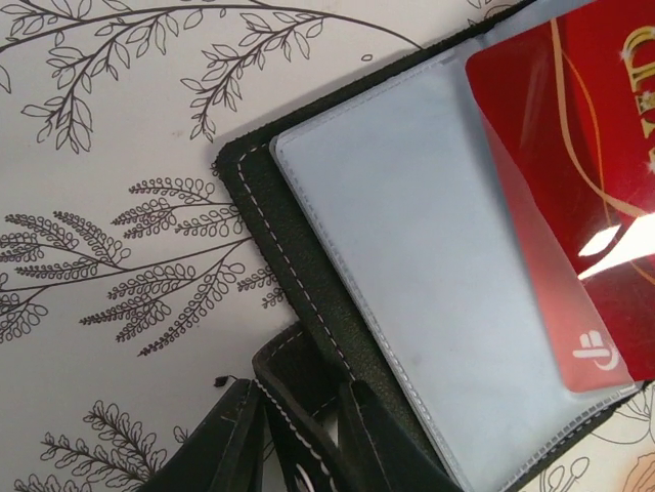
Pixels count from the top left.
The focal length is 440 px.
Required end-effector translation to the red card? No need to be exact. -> Right 59 mm / up 63 mm / forward 26 mm
